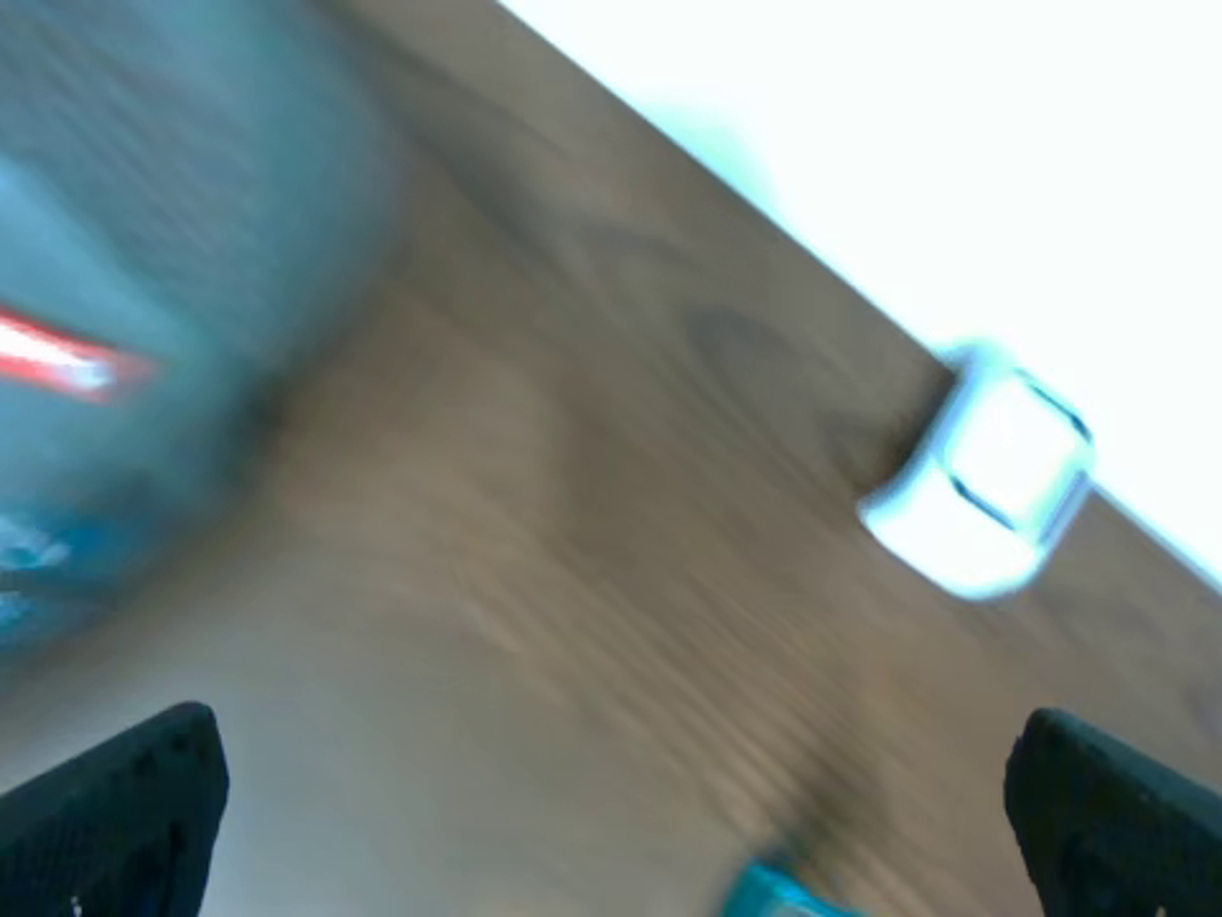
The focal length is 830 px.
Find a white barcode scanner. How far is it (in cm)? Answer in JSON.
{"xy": [976, 508], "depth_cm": 49.1}
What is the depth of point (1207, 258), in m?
0.429
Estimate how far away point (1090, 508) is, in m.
0.606
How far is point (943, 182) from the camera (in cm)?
48.5
